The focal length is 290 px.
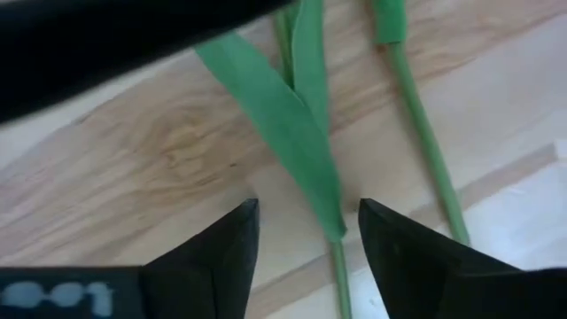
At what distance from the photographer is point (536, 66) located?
101 mm

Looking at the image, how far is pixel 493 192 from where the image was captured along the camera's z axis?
0.374ft

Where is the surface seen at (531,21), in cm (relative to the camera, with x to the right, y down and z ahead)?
(8.4, -4.8, 9.7)

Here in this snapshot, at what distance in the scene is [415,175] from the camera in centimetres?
11.0

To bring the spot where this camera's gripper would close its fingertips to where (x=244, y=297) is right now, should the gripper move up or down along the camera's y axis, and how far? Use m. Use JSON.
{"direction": "down", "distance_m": 0.020}

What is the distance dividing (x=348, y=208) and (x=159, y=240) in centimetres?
7.4

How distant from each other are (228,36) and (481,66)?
0.09 meters

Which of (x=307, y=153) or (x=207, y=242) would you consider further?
(x=307, y=153)

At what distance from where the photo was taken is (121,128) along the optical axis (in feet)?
0.32

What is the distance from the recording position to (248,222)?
0.281 feet

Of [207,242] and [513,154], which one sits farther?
[513,154]

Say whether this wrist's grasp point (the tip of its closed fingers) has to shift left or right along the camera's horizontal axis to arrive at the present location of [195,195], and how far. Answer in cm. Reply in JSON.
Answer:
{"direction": "left", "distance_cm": 4.3}

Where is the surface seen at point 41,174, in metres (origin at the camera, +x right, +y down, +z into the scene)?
(-0.086, 0.004, 0.100)

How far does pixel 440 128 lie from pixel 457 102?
11 mm

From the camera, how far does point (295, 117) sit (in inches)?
3.63

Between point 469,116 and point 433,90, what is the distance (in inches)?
0.69

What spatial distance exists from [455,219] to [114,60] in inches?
5.45

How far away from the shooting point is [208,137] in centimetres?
10.0

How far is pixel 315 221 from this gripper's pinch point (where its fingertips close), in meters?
0.005

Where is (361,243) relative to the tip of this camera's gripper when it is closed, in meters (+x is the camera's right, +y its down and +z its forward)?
(0.021, 0.014, 0.006)

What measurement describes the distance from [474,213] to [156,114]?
5.04 inches

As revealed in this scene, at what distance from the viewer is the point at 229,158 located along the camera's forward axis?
103 millimetres

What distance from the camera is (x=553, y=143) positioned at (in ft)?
0.36

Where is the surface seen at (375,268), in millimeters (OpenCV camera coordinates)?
(29, 34, 92)
